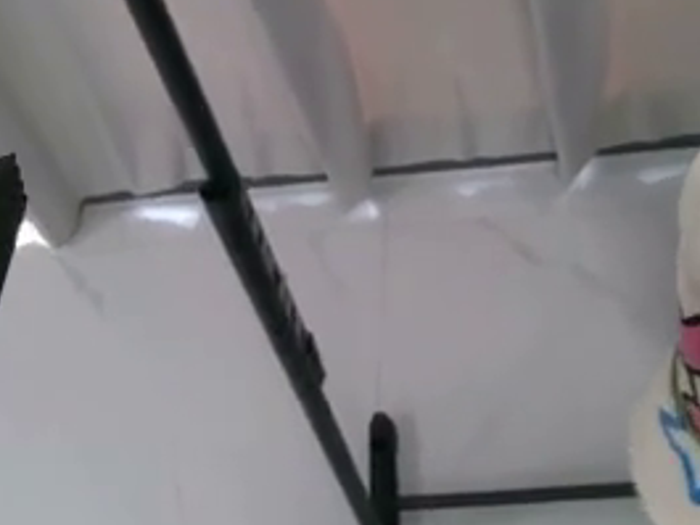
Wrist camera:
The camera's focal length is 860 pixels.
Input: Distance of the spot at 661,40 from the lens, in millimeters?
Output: I'd estimate 1360 mm.
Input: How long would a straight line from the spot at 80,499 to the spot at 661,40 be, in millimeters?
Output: Roughly 1154 mm.
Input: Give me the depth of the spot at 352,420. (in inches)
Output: It's roughly 51.4 in from the lens.
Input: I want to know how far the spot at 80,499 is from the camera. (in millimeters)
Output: Somewhere near 1304 mm.
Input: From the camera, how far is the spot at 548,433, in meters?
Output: About 1.244 m.
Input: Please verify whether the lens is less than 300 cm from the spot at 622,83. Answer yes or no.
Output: Yes.
